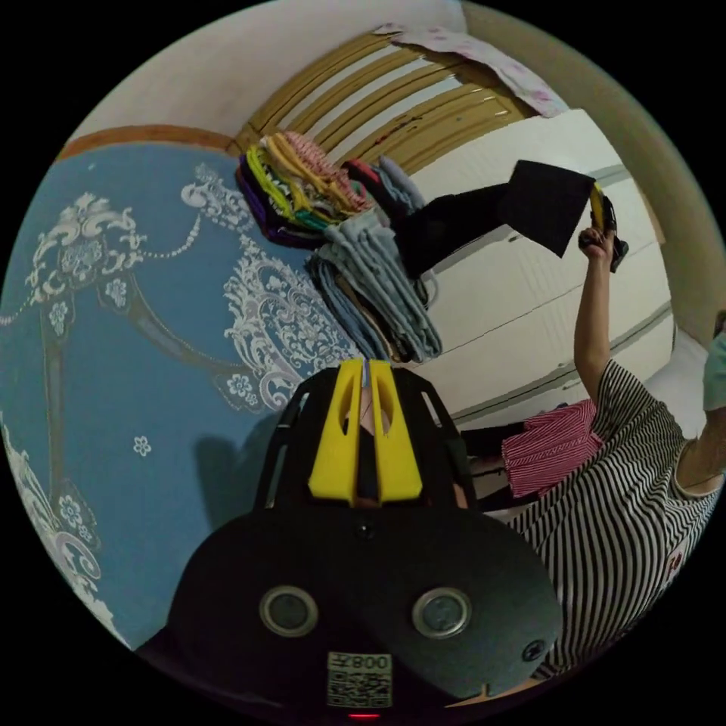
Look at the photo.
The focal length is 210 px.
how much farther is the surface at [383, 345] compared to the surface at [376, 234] It's 7.2in farther away.
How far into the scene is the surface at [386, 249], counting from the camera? Somewhere near 21.5in.
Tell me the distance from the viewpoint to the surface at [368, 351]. About 28.0in from the camera.
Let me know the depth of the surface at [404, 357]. About 28.8in from the camera.
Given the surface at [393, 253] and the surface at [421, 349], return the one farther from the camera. The surface at [421, 349], by depth.
